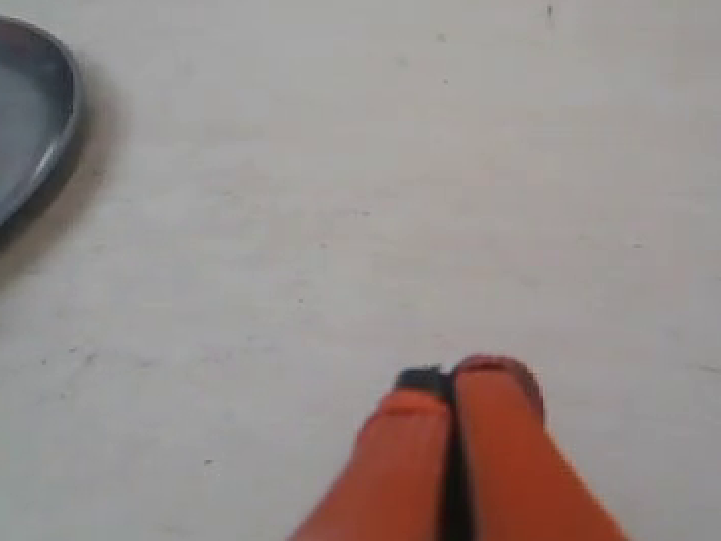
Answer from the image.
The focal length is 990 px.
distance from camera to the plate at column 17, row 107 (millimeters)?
508
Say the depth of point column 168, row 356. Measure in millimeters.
372
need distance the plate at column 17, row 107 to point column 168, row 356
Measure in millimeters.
202
